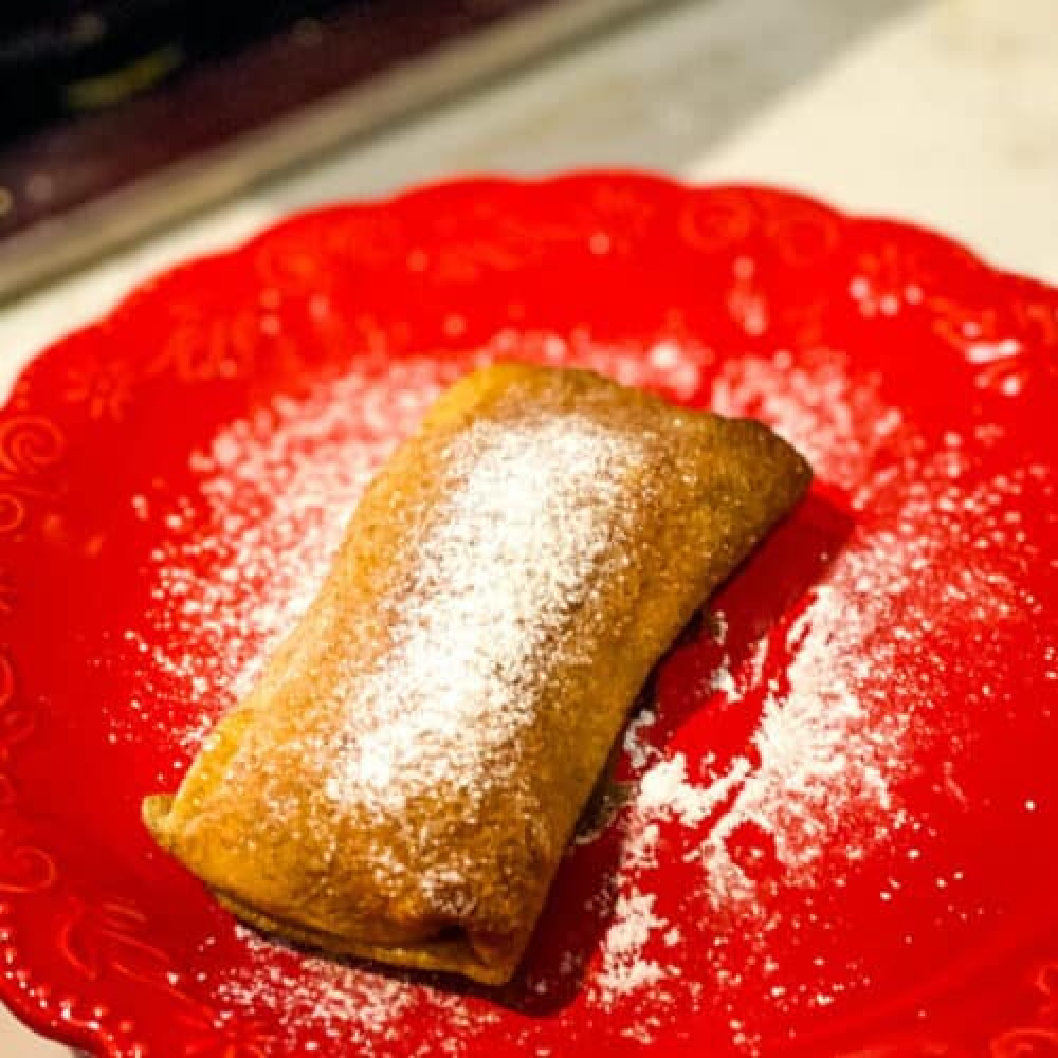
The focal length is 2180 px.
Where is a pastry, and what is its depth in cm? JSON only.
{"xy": [468, 669], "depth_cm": 35.7}
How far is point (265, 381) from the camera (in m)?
0.44
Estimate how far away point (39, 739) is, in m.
0.38
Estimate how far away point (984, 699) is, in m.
0.38
